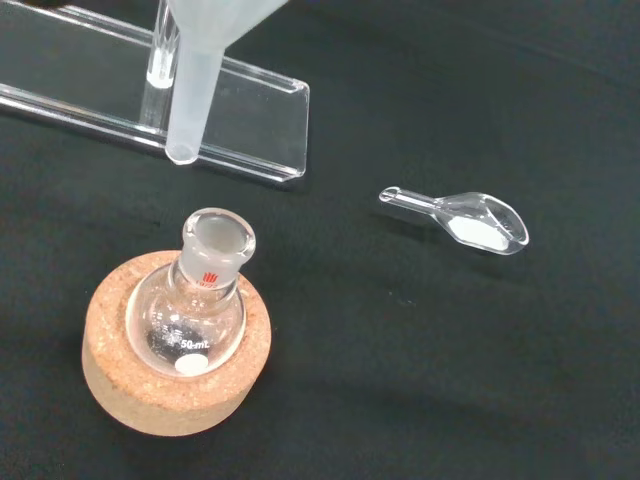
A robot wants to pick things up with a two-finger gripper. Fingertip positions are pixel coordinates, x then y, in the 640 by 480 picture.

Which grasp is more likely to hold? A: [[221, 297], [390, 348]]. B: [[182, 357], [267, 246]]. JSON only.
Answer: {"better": "B", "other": "finger_hits_object"}

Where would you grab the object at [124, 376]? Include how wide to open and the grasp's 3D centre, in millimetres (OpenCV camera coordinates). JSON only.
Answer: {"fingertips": [[107, 253], [287, 320]], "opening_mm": 74, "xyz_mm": [-48, 18, 239]}

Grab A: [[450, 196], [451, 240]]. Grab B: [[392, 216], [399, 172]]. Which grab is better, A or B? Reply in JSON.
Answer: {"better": "A", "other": "off_balance"}

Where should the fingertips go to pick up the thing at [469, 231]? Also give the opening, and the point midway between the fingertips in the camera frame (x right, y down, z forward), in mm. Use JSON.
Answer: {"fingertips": [[437, 236], [442, 191]], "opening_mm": 44, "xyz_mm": [78, -19, 408]}

